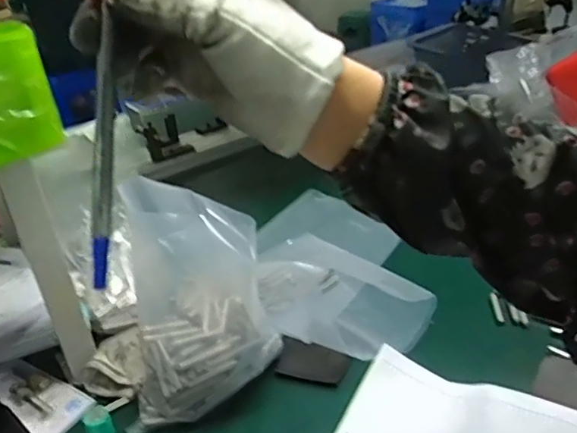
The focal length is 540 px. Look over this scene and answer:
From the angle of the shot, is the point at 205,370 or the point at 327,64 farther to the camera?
the point at 205,370

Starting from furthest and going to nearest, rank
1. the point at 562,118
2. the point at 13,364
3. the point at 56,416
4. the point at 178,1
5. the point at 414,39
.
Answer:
the point at 414,39 → the point at 562,118 → the point at 13,364 → the point at 56,416 → the point at 178,1

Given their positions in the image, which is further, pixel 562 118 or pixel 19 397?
pixel 562 118

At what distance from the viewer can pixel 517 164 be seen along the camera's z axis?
0.831 ft

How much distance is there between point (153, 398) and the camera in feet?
1.65

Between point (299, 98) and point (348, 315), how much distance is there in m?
0.41

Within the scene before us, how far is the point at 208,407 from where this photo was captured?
496 mm

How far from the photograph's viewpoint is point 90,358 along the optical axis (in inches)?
21.60

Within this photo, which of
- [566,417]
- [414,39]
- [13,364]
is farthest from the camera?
[414,39]

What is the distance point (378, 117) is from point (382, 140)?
0.036ft

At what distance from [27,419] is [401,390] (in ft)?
1.21

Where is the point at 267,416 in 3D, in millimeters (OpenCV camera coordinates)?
(-22, 200, 539)

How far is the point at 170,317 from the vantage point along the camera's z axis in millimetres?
524

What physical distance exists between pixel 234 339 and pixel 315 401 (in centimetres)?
11.4

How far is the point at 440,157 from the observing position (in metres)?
0.24

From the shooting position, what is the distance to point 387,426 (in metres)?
0.49

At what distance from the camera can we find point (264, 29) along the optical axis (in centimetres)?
22.8

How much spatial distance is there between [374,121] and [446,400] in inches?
13.89

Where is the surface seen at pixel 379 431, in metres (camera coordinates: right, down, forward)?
(0.082, 0.194, 0.486)

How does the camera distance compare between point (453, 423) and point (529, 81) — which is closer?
point (453, 423)

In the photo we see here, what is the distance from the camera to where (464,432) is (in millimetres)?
476

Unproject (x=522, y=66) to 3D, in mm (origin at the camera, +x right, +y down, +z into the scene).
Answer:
(397, -255, 912)

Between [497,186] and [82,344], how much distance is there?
1.461ft
